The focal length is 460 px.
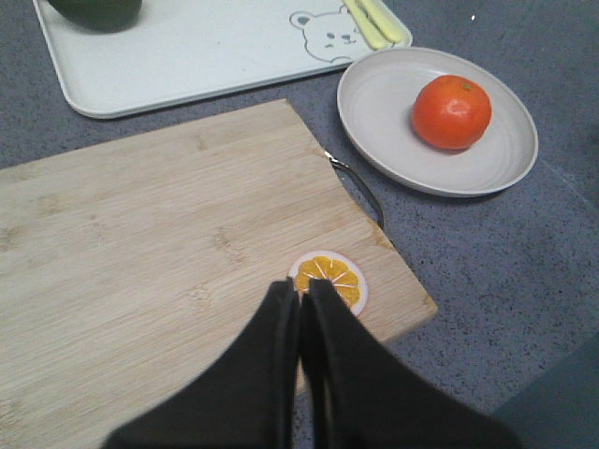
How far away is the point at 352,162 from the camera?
0.43 meters

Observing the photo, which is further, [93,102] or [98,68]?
[98,68]

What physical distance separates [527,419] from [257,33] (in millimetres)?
439

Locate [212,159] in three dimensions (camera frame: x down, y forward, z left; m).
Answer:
(-0.037, 0.381, 0.072)

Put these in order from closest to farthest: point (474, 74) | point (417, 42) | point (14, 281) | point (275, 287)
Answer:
1. point (275, 287)
2. point (14, 281)
3. point (474, 74)
4. point (417, 42)

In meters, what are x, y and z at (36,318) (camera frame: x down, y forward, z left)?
(0.071, 0.285, 0.162)

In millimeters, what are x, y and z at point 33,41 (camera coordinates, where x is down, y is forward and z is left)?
(-159, 454, 262)

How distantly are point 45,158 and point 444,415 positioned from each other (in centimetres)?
36.8

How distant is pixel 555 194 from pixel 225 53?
1.170 ft

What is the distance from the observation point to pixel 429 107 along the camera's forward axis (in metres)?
0.42

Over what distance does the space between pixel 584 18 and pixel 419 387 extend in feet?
2.48

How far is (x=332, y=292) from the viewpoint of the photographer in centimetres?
11.4

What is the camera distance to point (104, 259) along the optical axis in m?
0.31

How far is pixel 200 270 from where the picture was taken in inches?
12.61

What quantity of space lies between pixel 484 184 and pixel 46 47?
440 mm

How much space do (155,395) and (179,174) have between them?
167 millimetres

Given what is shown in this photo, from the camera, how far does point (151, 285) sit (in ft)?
1.01

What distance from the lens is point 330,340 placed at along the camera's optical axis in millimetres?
87

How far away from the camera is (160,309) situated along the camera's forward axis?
300mm

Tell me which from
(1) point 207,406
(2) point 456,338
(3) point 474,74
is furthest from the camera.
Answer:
(3) point 474,74

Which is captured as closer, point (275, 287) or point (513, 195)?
point (275, 287)

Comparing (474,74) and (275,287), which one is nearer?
(275,287)

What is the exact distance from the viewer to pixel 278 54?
1.633 feet
